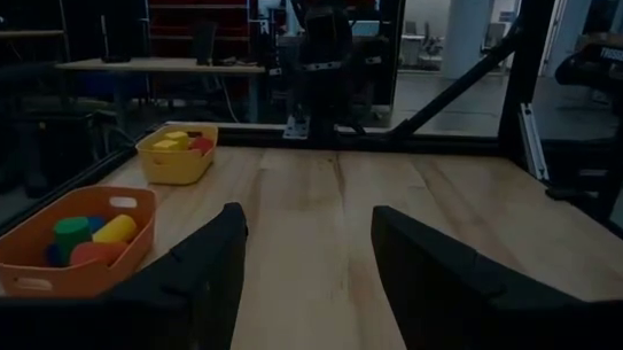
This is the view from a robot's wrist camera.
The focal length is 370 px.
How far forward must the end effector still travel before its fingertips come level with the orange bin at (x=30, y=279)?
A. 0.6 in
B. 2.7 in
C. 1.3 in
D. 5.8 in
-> D
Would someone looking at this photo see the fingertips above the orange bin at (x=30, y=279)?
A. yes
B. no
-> A
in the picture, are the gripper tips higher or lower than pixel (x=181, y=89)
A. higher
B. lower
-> B
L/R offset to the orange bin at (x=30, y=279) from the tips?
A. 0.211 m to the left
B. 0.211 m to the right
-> A
